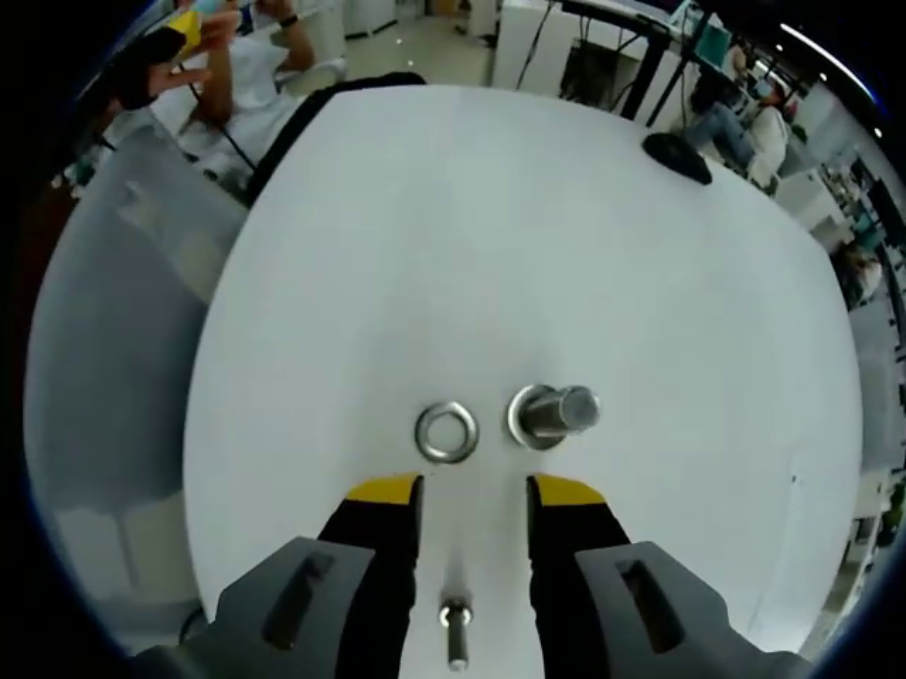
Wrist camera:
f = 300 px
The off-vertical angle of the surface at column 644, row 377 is 90 deg.
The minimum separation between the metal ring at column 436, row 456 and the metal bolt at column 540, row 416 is 0.017 metres.
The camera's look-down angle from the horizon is 71 deg.
